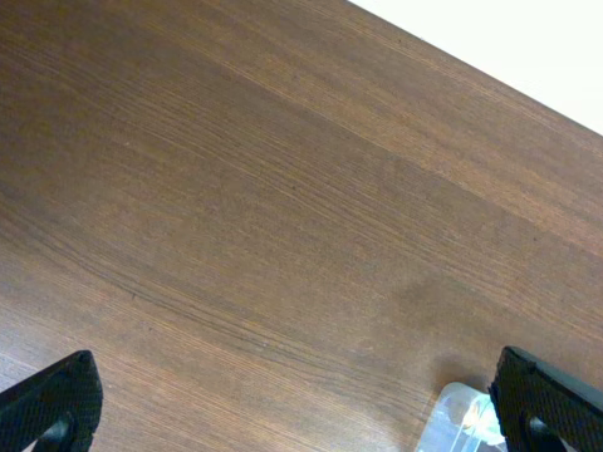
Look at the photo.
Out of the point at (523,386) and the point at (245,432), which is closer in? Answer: point at (523,386)
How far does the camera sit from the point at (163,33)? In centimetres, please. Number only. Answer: 46.4
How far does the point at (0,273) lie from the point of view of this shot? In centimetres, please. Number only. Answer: 41.3
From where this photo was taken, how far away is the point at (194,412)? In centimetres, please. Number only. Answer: 42.1
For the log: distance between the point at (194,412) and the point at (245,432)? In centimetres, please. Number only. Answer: 5.8
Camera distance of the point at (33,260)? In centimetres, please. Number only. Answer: 41.8
